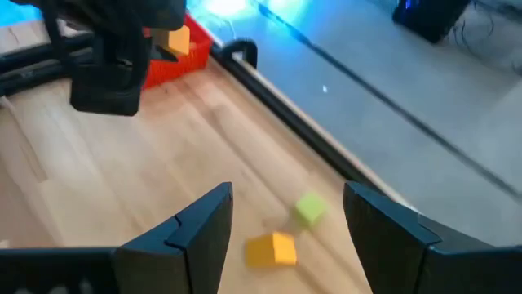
What 3D move in camera directions (left/right, up/down, forward/back) takes the orange block at x=269, y=249 to the position of the green block at x=311, y=208? Report lengths in m. Use signs: + is right and up and forward. -> (0.050, 0.039, 0.028)
if the fingers only open to 0.07 m, is the orange block at x=269, y=249 too wide for them? Answer yes or no. -> no
I'm curious, is the green block at x=311, y=208 narrower than 0.09 m? Answer yes or no. -> yes
